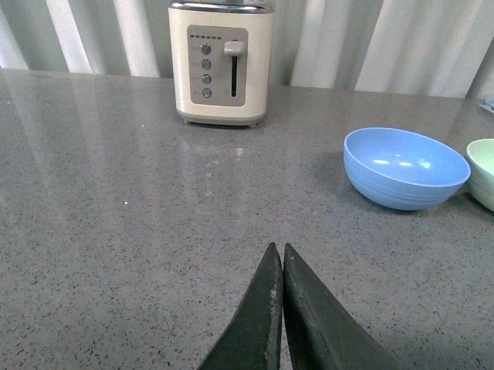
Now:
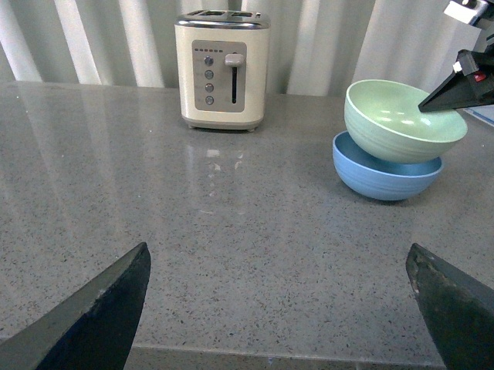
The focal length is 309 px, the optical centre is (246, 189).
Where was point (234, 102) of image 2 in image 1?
[233, 95]
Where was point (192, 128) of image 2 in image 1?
[188, 123]
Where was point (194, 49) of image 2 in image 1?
[190, 36]
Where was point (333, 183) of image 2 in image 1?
[342, 187]
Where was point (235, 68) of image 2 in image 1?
[235, 57]
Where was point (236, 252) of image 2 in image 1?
[234, 272]
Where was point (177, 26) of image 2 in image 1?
[170, 9]
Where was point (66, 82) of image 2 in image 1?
[54, 70]
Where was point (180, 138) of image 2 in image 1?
[174, 134]
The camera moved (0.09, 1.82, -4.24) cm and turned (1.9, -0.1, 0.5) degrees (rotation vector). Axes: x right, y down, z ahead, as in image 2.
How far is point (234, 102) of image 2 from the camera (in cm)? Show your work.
Match in image 1: (233, 95)
Lens distortion: small
Corrected for the turn = (233, 95) rotated by (-1.9, 0.1, -0.5) degrees = (233, 106)
Shift in y = 106 - 102 = 4 px, too small to triangulate
Estimated depth: about 51.1 cm
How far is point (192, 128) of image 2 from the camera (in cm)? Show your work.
Match in image 1: (188, 123)
Lens distortion: small
Corrected for the turn = (188, 123) rotated by (-1.9, 0.1, -0.5) degrees = (188, 134)
Shift in y = 134 - 128 = 6 px, too small to triangulate
Estimated depth: about 57.9 cm
